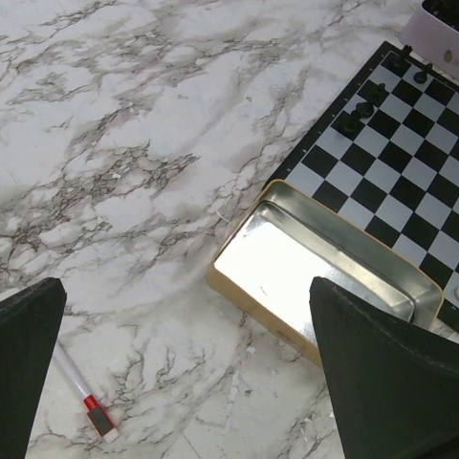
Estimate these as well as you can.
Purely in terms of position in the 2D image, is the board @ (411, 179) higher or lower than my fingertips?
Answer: In the 2D image, the board @ (411, 179) appears higher than the fingertips.
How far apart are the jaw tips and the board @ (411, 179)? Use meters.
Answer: The board @ (411, 179) is 0.39 meters away.
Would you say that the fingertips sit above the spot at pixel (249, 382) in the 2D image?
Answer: Yes.
